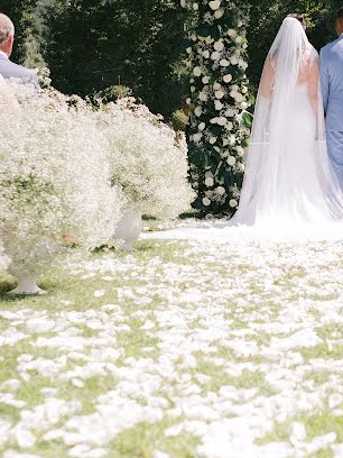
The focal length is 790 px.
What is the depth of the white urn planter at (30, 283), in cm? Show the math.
Edge pixels: (10, 292), (45, 292)
Actual size ≈ 32.0 cm
Size in pixels = 45 - 10 = 35 px
Depth = focal length × actual size / size in pixels = 790 × 32.0 / 35 = 722.3 cm
